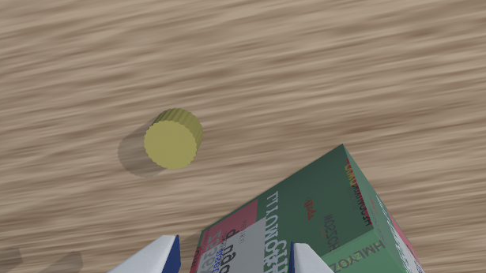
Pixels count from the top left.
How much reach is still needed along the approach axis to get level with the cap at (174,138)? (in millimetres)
To be level with the cap at (174,138), the gripper must still advance 105 millimetres.

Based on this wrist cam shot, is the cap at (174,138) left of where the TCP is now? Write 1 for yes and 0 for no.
1

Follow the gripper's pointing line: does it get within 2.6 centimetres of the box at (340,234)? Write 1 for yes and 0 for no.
0

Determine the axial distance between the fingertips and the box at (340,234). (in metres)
The approach depth from the fingertips to the box at (340,234) is about 0.041 metres.

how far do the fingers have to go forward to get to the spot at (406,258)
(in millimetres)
To be level with the spot at (406,258), the gripper must still advance 64 millimetres.

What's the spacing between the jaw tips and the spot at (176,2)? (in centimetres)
The separation between the fingertips and the spot at (176,2) measures 15.1 centimetres.

